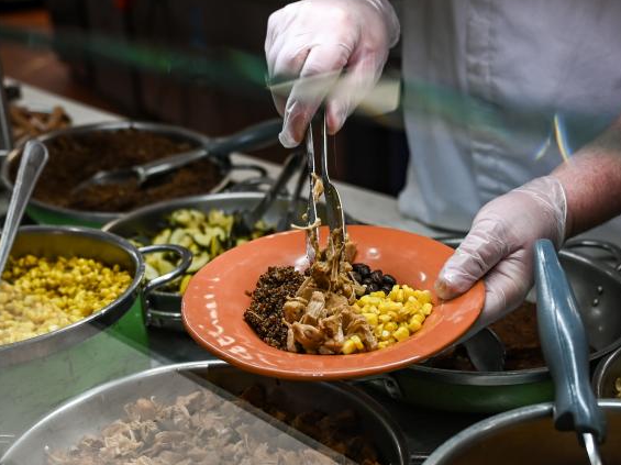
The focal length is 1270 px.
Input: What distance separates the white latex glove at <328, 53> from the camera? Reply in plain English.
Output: Close to 115 centimetres.
